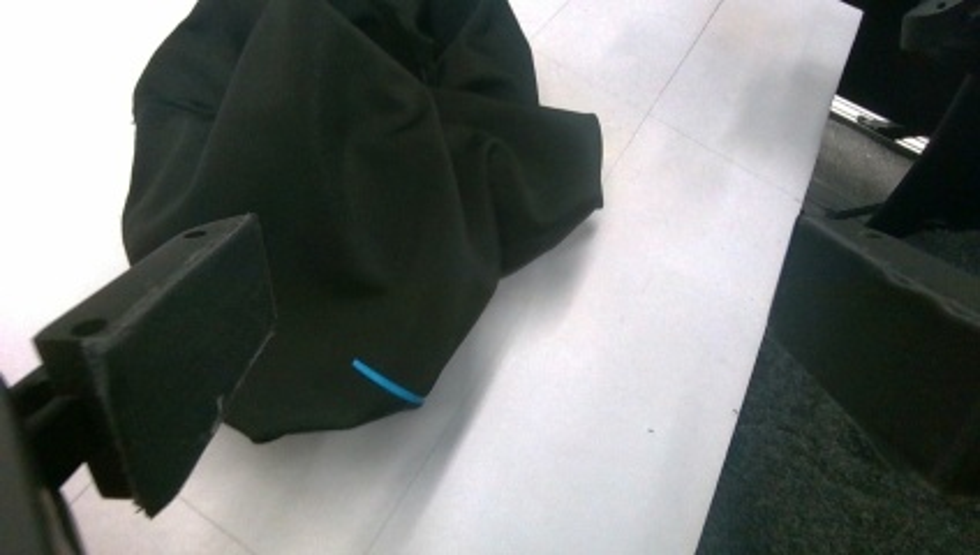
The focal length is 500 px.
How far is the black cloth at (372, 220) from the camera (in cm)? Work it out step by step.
Physical size: about 17.4 cm
Endpoints: (123, 220), (581, 220)
Apparent size = 581 - 123 = 458 px
Distance = focal length * physical size / apparent size = 500 * 17.4 / 458 = 19.0 cm
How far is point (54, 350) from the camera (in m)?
0.053
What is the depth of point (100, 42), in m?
0.266
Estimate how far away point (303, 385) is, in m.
0.160
